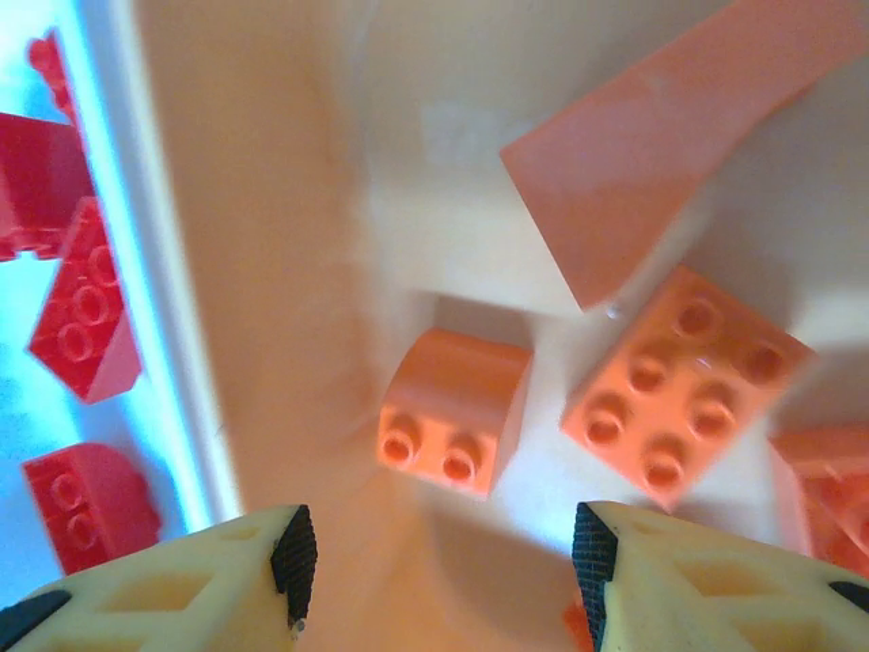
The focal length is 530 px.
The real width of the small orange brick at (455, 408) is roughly 31 mm.
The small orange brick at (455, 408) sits 131 mm from the camera.
